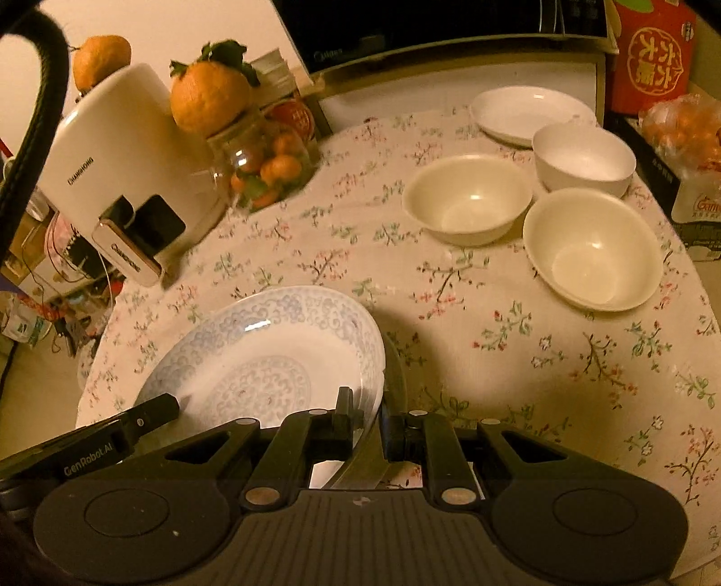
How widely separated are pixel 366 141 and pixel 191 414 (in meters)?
0.428

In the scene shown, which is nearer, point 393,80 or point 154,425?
point 154,425

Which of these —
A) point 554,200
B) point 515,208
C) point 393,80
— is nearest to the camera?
point 554,200

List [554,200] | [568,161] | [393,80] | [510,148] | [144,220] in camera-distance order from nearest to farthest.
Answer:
[554,200] < [568,161] < [510,148] < [144,220] < [393,80]

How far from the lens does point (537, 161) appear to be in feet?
0.880

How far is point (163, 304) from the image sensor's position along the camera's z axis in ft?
1.307

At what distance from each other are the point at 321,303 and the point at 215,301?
0.725ft

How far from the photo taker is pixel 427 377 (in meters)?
0.237

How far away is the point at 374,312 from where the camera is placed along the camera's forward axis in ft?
0.925

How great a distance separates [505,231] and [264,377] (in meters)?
0.218

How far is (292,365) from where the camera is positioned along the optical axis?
0.189 metres

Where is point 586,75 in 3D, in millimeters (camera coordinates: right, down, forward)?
(363, -393, 341)

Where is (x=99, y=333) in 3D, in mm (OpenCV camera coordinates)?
(-753, 47, 735)

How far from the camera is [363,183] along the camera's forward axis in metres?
0.387

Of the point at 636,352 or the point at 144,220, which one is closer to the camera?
the point at 636,352

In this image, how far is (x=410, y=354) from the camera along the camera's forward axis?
251 mm

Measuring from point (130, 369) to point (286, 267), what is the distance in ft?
0.853

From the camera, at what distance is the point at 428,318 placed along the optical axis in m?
0.262

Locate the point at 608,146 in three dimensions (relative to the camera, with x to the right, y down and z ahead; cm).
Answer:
(26.4, -18.4, 25.3)

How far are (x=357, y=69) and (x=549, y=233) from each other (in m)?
0.438

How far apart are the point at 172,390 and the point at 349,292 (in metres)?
0.174

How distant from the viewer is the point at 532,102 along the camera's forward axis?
0.376 metres

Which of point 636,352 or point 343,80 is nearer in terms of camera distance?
point 636,352
